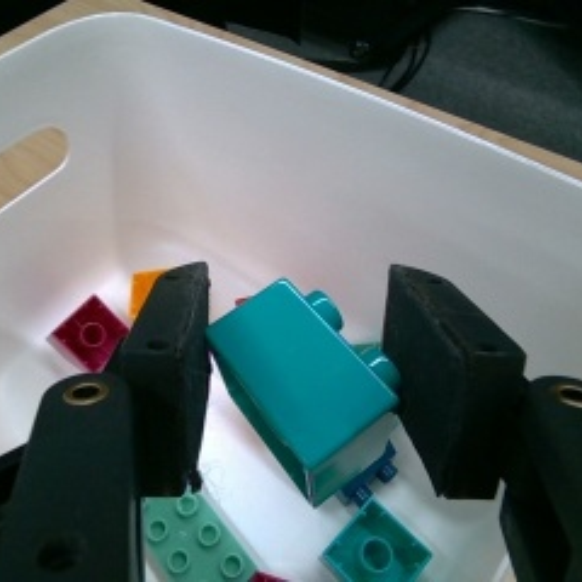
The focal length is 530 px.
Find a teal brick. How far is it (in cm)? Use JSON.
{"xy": [299, 384], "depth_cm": 9.4}
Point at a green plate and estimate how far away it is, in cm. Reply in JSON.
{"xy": [197, 532], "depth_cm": 22.6}
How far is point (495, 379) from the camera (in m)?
0.07
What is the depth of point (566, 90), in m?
1.47
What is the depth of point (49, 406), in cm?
6.9
